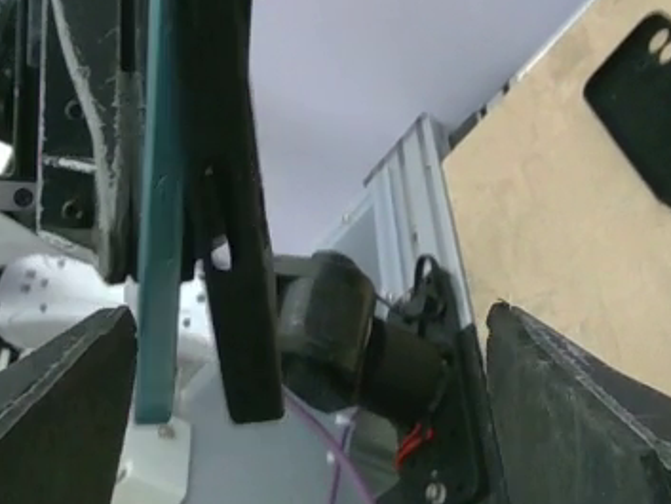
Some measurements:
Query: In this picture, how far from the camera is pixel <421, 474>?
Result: 22 in.
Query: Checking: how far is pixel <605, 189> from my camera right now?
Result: 21 in.
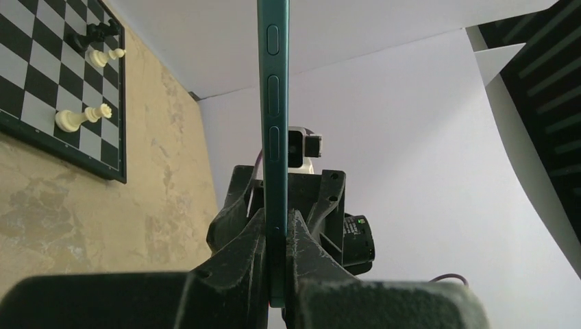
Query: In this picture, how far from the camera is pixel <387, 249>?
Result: 33 in.
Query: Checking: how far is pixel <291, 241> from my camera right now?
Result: 4 in.
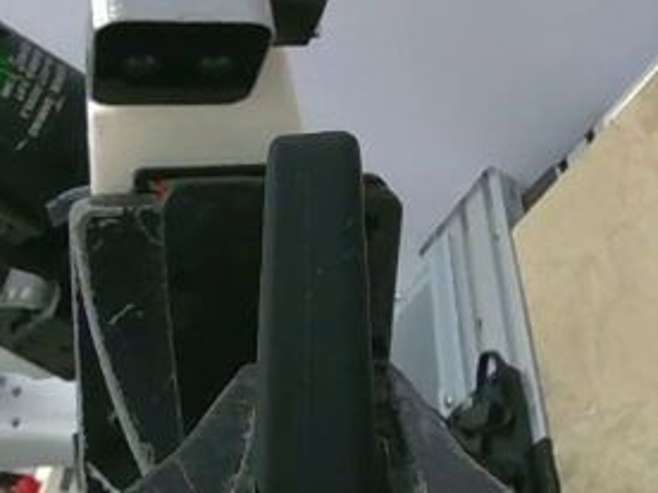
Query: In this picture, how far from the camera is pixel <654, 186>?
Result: 24 in.
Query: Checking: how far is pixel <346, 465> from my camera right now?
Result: 4 in.
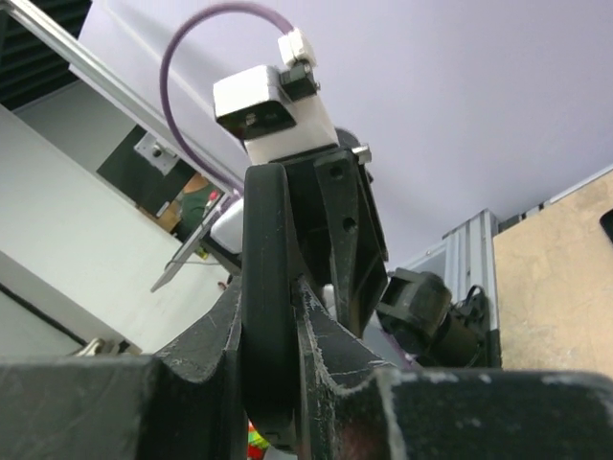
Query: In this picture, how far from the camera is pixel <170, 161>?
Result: 48 in.
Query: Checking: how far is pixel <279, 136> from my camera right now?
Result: 10 in.
